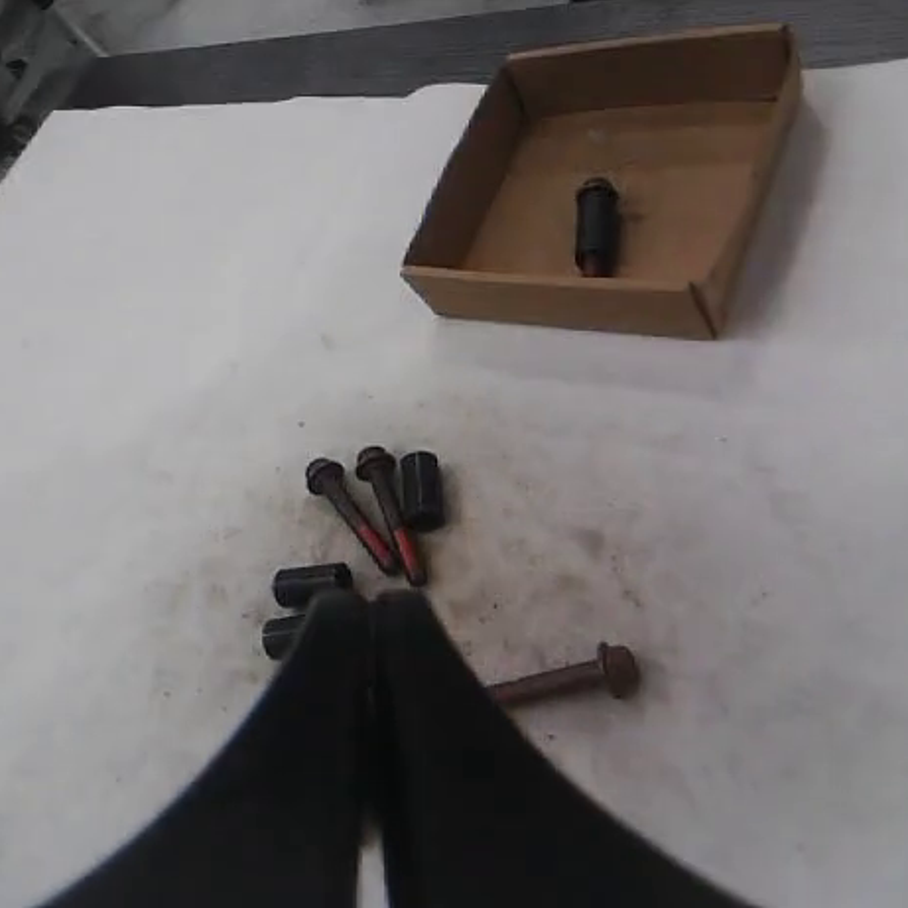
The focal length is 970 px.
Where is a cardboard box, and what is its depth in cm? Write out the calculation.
Pixel: (680, 119)
Edge pixels: (449, 157), (767, 184)
Size in the image = √((767 - 449)² + (184 - 157)²) = 319 px
Actual size ≈ 16.5 cm
Depth = focal length · actual size / size in the image = 970 · 16.5 / 319 = 50.2 cm
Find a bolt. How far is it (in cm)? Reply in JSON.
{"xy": [325, 483], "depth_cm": 48.1}
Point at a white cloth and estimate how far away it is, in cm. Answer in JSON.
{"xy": [6, 568], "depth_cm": 58.3}
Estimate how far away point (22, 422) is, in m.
0.659
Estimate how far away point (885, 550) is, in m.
0.349
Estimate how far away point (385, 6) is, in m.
2.162
